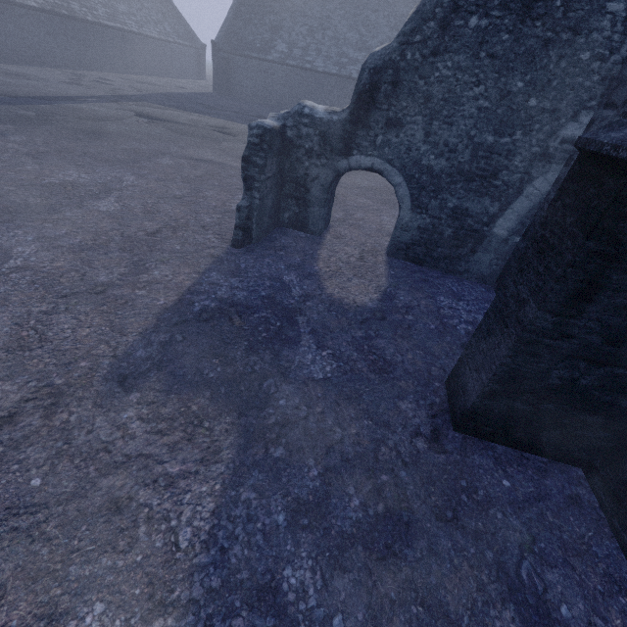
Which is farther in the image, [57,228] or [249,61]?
[249,61]

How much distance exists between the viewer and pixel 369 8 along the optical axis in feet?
80.2

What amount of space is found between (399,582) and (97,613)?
162cm

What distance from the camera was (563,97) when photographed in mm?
3883

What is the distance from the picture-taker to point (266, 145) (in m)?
4.48

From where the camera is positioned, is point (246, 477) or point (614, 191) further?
point (246, 477)

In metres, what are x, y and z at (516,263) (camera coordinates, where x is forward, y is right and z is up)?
(2.44, 1.58, 0.39)

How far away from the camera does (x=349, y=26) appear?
78.9 feet

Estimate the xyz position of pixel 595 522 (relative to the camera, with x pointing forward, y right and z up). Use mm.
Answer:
(2365, 2125, -1578)

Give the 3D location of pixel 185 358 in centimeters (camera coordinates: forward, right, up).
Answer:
(296, -121, -42)

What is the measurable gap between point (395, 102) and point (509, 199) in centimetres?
218

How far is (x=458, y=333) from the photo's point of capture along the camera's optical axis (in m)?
4.05

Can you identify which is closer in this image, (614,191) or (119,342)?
(614,191)

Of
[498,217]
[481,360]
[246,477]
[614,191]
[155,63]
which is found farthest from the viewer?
[155,63]

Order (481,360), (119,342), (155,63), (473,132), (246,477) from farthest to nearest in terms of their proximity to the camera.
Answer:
(155,63)
(473,132)
(119,342)
(481,360)
(246,477)

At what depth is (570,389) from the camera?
2.30 m

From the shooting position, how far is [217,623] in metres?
1.61

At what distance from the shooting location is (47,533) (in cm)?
178

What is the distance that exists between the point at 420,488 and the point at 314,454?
2.71ft

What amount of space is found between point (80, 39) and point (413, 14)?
29.7m

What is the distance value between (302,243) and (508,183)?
10.6ft

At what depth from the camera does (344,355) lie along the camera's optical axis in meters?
3.37

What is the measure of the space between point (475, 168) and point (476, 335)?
3.02 meters
